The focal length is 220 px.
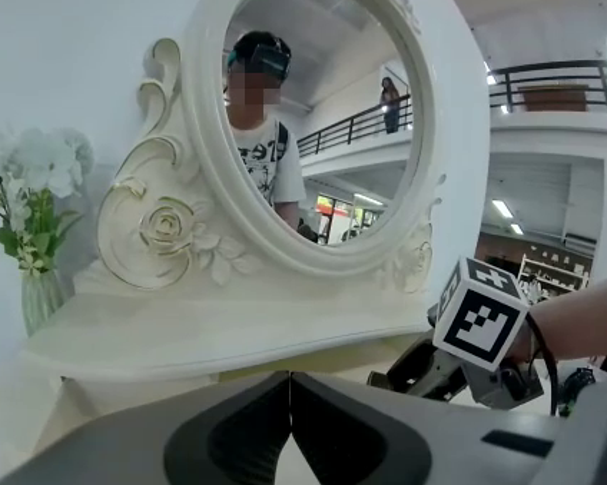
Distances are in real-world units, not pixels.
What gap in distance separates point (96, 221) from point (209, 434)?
0.262 m

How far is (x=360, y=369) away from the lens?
327 mm

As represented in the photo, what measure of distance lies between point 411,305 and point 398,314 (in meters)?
0.107

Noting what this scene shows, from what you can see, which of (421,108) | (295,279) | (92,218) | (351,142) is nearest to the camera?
(92,218)

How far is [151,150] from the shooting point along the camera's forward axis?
0.679ft

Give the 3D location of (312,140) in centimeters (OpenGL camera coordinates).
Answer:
(23.7, 244.1, -501.7)

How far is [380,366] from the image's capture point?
346 mm

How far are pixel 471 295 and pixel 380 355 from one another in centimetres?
29.6

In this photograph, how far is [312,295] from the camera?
36.1 centimetres

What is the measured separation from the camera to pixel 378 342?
43.4cm

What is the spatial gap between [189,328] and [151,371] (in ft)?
0.239

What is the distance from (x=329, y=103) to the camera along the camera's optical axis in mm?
4544

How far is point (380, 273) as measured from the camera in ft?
1.449

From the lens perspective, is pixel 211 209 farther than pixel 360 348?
No

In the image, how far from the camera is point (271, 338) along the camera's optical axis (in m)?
0.218

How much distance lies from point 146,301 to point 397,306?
17.88 inches

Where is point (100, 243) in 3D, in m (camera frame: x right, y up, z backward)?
(-0.229, 0.005, -0.189)

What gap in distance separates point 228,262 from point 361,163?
156.81 inches

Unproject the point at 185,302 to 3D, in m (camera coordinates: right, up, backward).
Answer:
(-0.154, -0.077, -0.252)

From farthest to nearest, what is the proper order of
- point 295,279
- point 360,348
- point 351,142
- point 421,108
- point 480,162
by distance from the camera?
point 351,142 → point 480,162 → point 421,108 → point 360,348 → point 295,279

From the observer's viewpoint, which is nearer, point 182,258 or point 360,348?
point 182,258

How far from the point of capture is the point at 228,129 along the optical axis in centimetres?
23.8
